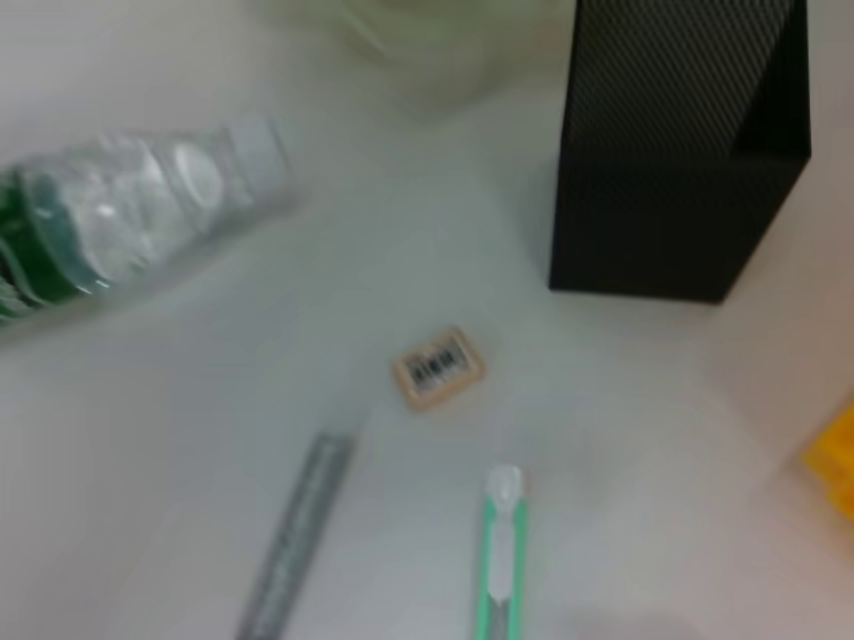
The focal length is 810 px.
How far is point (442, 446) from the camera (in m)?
0.312
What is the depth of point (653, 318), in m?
0.326
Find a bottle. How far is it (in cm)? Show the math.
Location: (120, 215)
Edges: (109, 135), (153, 270)
Span in the image = sqrt((153 - 109)**2 + (270 - 135)**2) = 142 px
True span ~ 5.8 cm
Distance from the camera = focal length * true span / span in the image = 810 * 5.8 / 142 = 33.1 cm
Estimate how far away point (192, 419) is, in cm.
32.4
